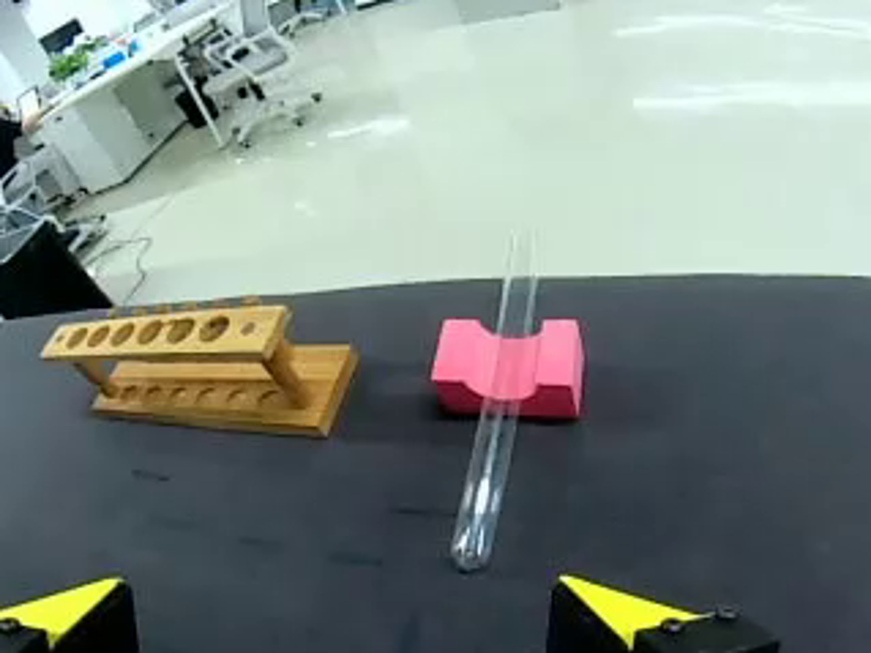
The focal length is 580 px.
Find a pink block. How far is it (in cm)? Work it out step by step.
Location: (541, 364)
Opposite edges: (432, 370), (582, 370)
Apparent size = 582 - 432 = 150 px
Actual size ≈ 8.3 cm
Depth = focal length · actual size / apparent size = 580 · 8.3 / 150 = 32.1 cm
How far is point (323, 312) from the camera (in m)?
0.451
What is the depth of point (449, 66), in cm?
280.0
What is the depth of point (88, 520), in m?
0.403
